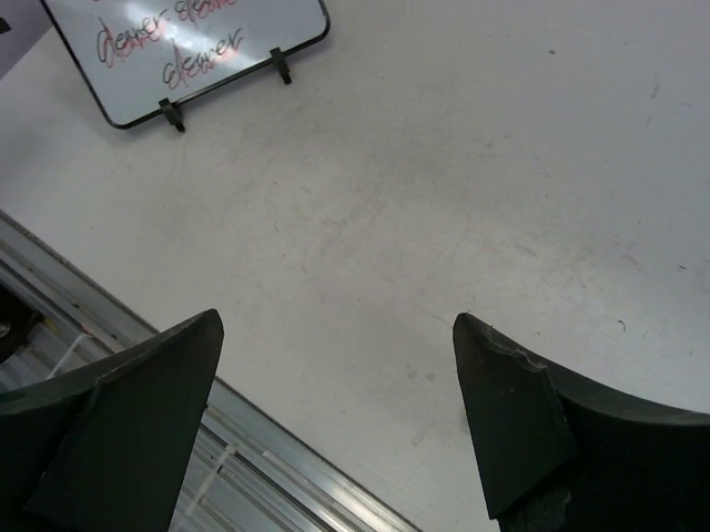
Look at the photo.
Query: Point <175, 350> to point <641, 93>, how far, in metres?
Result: 0.51
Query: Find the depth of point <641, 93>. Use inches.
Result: 17
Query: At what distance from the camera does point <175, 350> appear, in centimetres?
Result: 11
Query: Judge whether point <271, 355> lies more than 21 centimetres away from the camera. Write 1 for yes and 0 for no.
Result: 1
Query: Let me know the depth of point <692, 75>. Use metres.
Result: 0.43
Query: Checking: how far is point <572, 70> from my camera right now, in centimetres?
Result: 46
